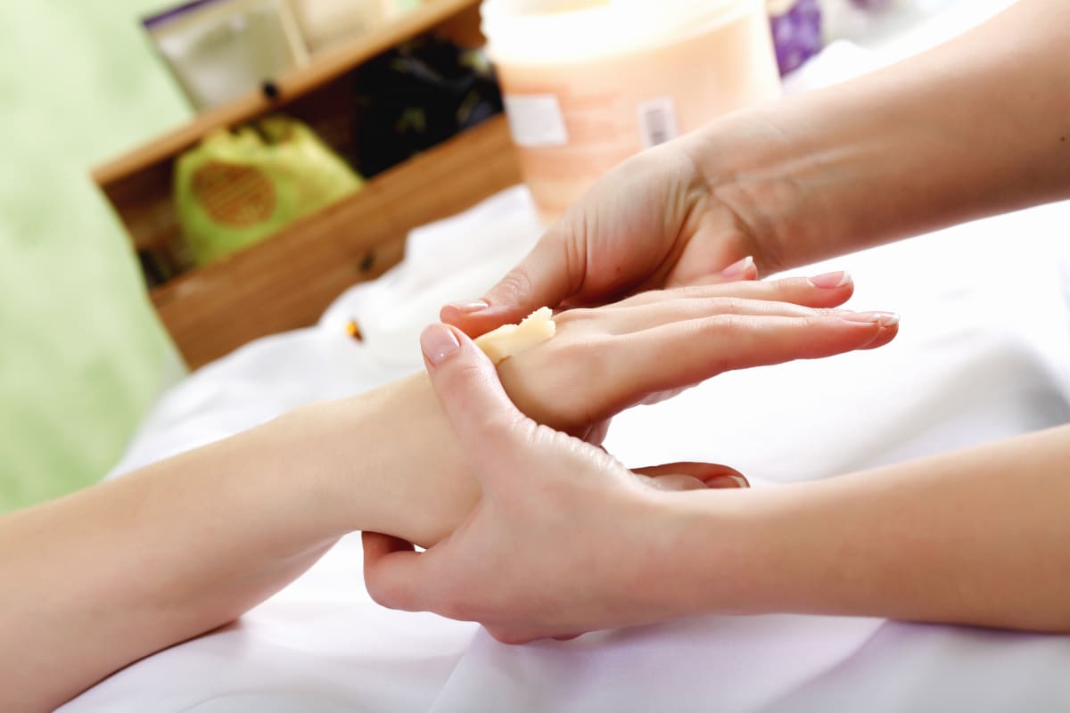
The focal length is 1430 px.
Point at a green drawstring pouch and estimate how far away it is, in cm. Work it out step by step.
Pixel: (253, 185)
Endpoints: (178, 213), (335, 155)
Size in pixels = sqrt((335 - 178)^2 + (213 - 155)^2) = 167 px
True size: about 11.5 cm
Depth = focal length * true size / size in pixels = 1430 * 11.5 / 167 = 98.5 cm
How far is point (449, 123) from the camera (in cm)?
102.5
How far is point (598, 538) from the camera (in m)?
0.456
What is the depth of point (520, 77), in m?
0.760
